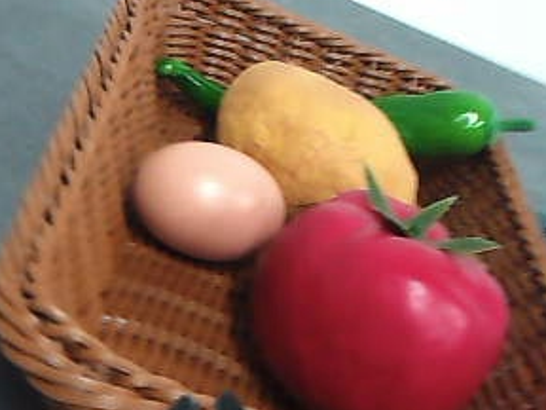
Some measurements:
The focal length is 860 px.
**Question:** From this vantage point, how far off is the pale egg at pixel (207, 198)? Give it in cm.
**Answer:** 30.9 centimeters.

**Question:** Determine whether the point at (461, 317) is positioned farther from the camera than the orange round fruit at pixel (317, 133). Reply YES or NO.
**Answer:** NO.

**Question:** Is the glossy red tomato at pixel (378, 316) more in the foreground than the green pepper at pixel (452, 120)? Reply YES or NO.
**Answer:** YES.

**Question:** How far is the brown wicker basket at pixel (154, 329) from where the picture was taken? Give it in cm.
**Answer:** 29.4 centimeters.

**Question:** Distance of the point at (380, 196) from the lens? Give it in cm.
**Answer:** 29.1 centimeters.

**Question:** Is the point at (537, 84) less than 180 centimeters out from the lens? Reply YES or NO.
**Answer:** YES.

